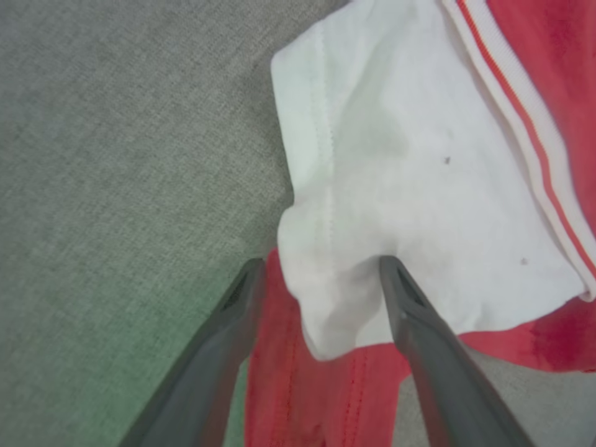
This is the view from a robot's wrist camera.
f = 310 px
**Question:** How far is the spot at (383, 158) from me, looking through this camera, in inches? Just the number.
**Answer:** 4.3

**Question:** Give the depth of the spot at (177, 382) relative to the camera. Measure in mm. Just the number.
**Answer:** 65

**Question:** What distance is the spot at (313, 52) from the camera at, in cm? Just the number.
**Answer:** 10.6

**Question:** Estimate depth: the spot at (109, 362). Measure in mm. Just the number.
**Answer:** 120

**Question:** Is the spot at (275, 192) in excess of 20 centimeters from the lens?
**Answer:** Nope.

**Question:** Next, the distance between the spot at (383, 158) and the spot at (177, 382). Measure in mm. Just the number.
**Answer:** 91

